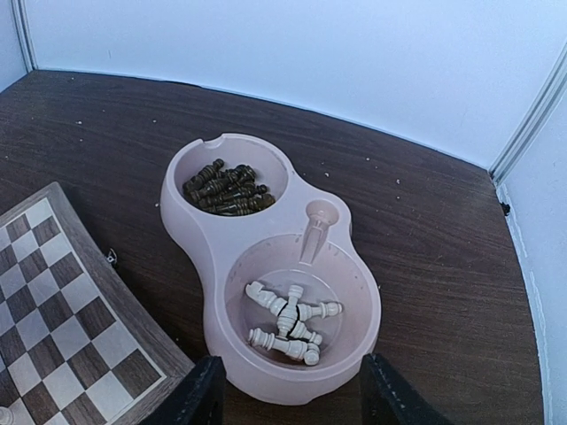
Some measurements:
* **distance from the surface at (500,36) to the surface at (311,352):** 547mm
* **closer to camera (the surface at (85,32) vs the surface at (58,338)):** The surface at (58,338)
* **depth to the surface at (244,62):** 499mm
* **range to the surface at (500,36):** 360mm
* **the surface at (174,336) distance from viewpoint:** 237mm
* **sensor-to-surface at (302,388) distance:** 192mm
